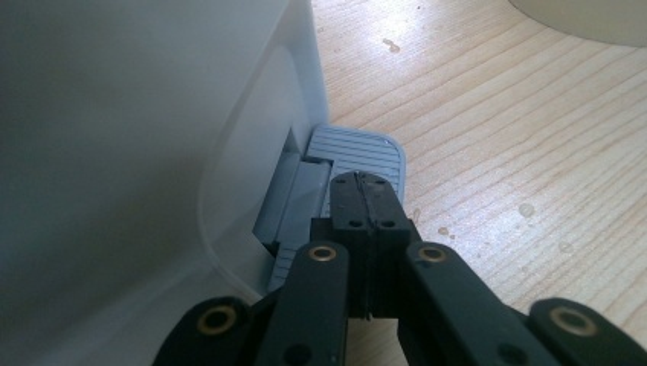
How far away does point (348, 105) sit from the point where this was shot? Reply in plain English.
Looking through the camera, point (348, 105) is about 16.1cm away.

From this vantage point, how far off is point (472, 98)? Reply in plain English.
From the viewpoint of this photo, point (472, 98) is 15.2cm away.

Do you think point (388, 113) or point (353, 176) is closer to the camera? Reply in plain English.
Between point (388, 113) and point (353, 176), the one that comes first in depth is point (353, 176).

